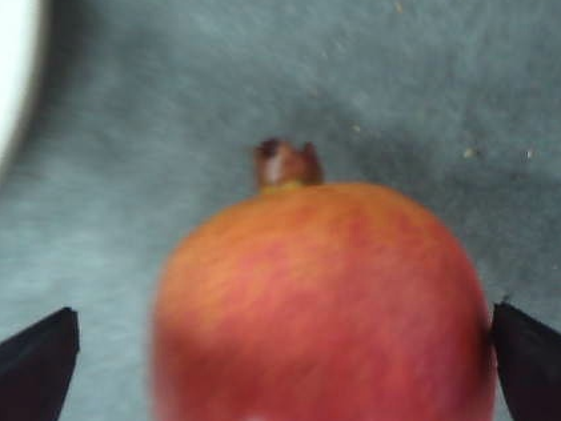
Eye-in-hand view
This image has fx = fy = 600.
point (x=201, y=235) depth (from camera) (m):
0.126
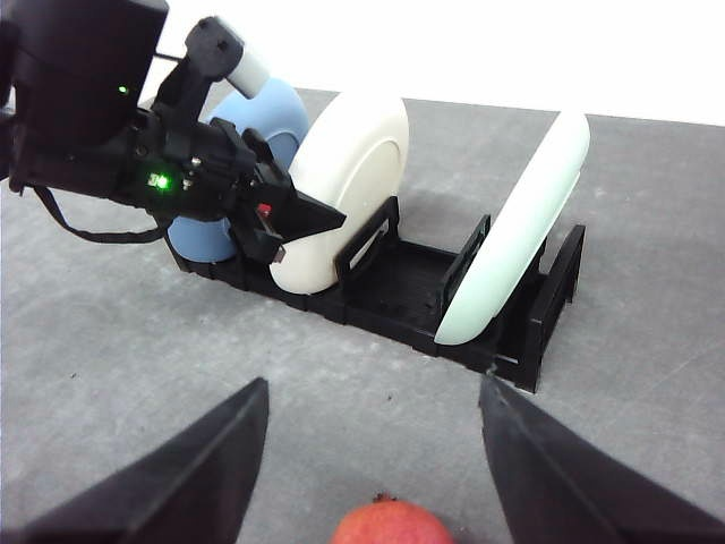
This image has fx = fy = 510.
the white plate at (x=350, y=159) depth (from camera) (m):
0.364
